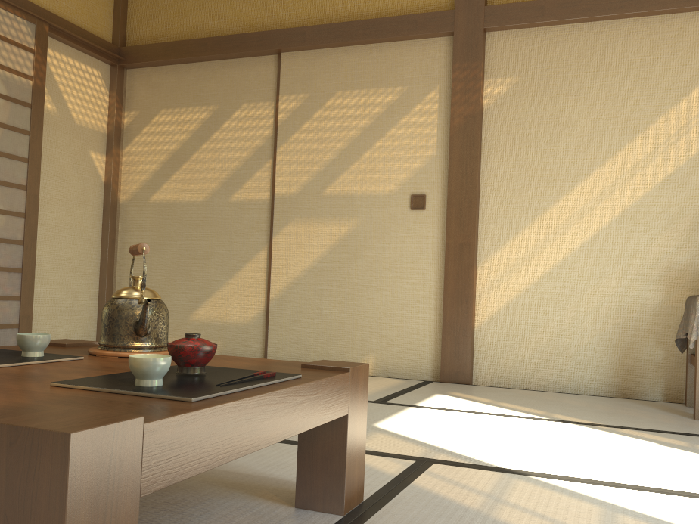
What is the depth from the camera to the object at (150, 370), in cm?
120.6
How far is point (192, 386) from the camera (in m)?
1.32
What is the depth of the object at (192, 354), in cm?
137.6
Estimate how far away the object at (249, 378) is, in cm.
131.7
